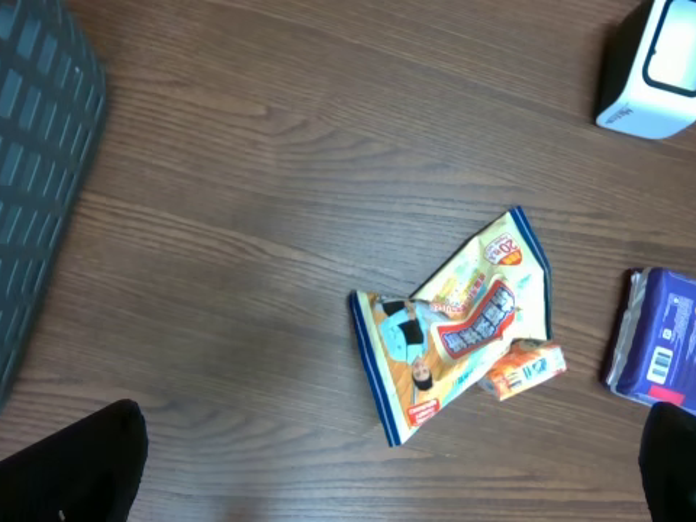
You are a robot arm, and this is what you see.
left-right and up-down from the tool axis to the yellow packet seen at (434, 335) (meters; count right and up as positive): [0.042, -0.171]
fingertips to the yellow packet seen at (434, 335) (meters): 0.329
